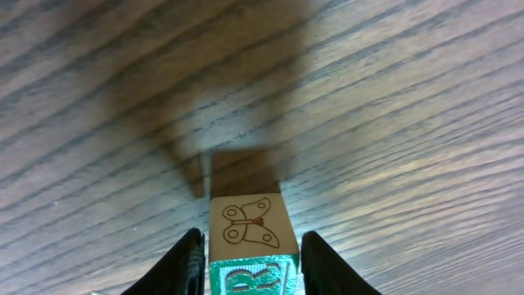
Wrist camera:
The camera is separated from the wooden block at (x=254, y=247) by 9.1 cm.
